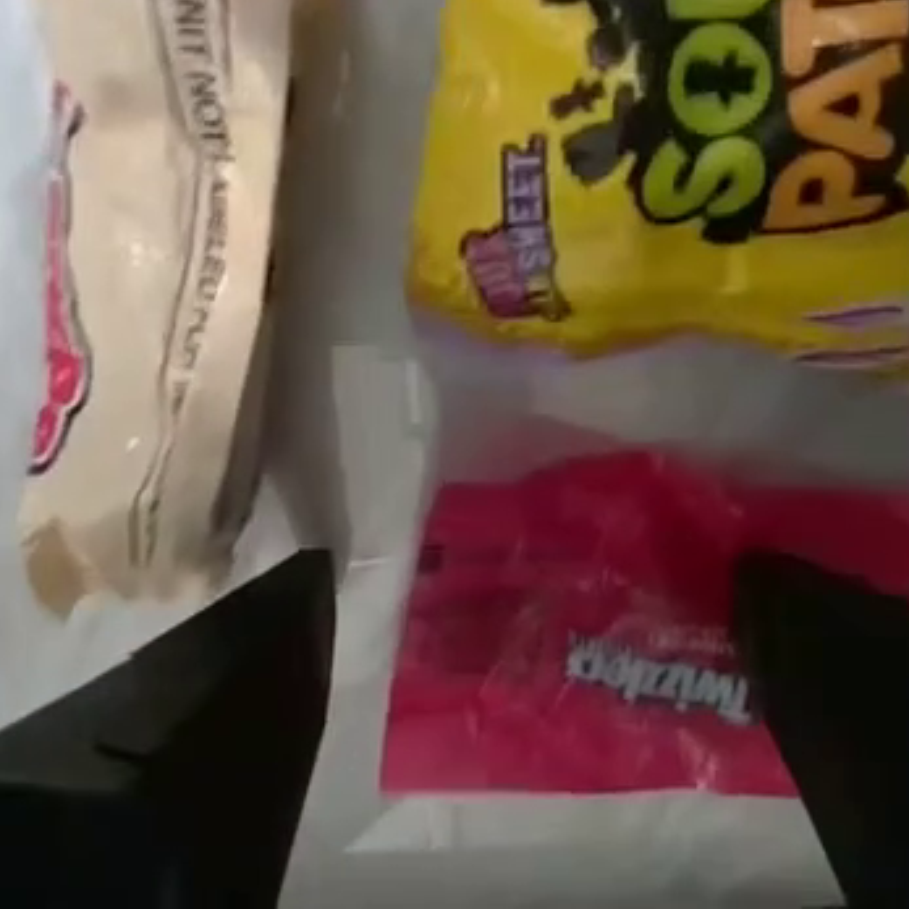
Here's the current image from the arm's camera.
Numbering the items starting from the image's right edge, which gets number 1, the tan wrapper or the yellow Sour Patch packet at (787, 150)?
Answer: The yellow Sour Patch packet
Sweeping across the image from its right edge, which of the yellow Sour Patch packet at (787, 150) or the tan wrapper would the gripper draw level with first?
Answer: The yellow Sour Patch packet
